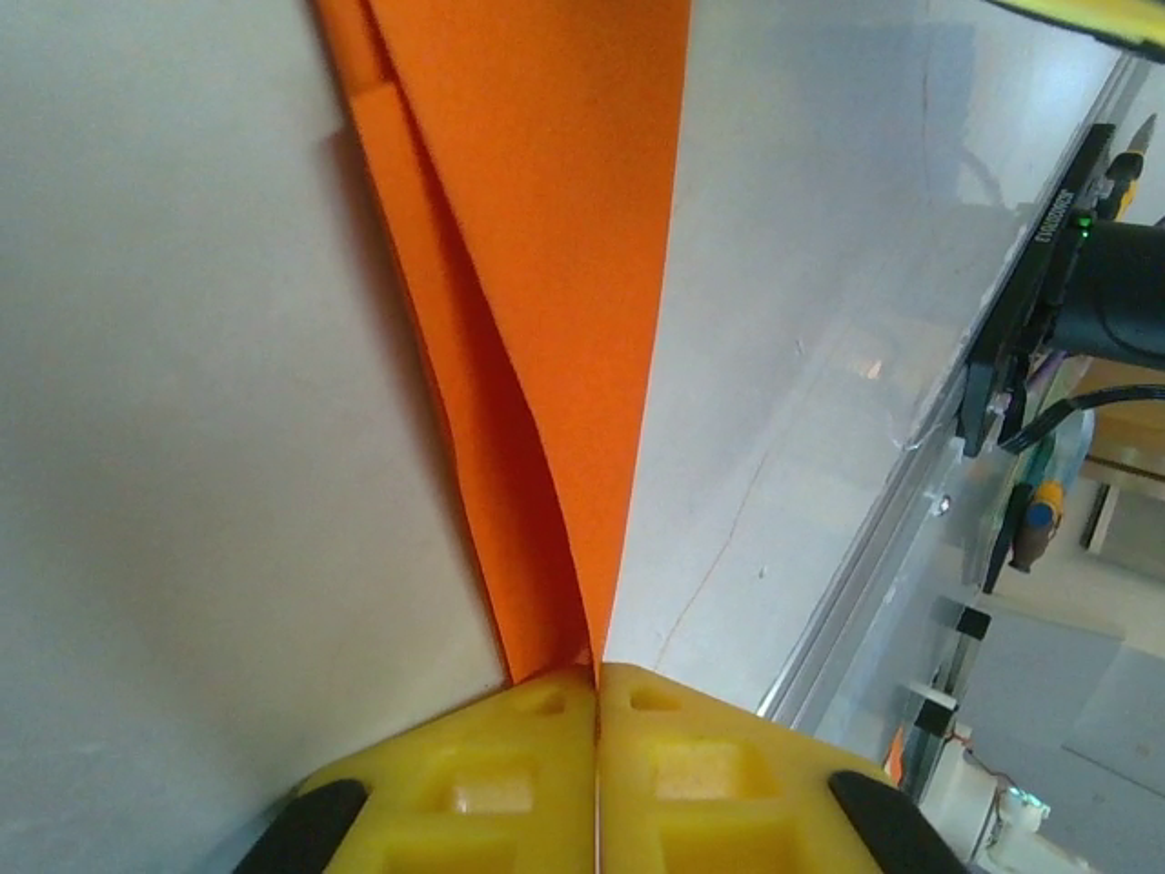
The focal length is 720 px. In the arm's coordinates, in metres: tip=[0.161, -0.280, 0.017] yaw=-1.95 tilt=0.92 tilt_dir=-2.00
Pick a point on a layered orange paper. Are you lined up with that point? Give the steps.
Layered orange paper: pixel (516, 119)
Spot straight below the gripper: (564, 683)
Gap right in the picture ≈ -0.009 m
Gap up in the picture ≈ 0.071 m
Picture right, in the arm's axes = (cos(yaw), sin(yaw)) = (cos(-1.95), sin(-1.95)) = (-0.370, -0.929)
Picture up, in the arm's axes = (-sin(yaw), cos(yaw)) = (0.929, -0.370)
Move = gap right * picture right + gap up * picture up = -0.009 * (-0.370, -0.929) + 0.071 * (0.929, -0.370) = (0.069, -0.018) m
Target = tip + move = (0.161, -0.280) + (0.069, -0.018) = (0.230, -0.298) m
Length of the move = sqrt(0.069^2 + (-0.018)^2) = 0.071 m
Lined up (within 0.02 m)? 0.071 >= 0.02, so no
